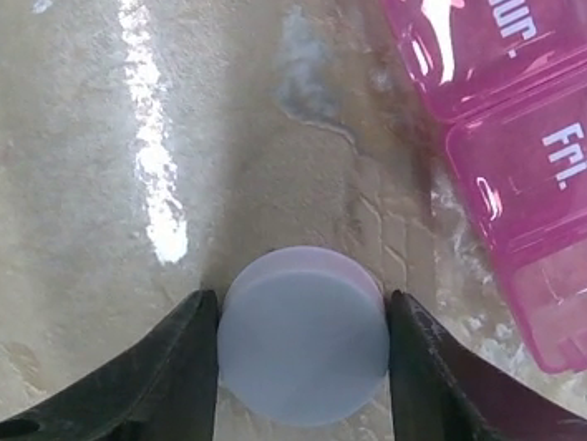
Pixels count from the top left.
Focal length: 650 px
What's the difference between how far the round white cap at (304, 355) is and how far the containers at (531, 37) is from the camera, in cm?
3
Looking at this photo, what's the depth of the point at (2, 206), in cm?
15
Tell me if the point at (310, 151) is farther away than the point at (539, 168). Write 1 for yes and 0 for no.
1
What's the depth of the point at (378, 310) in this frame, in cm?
14
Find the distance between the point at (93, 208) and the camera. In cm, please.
15
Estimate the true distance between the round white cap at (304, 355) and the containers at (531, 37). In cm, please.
8
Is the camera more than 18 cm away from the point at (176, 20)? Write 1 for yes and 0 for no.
0
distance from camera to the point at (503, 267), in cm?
13
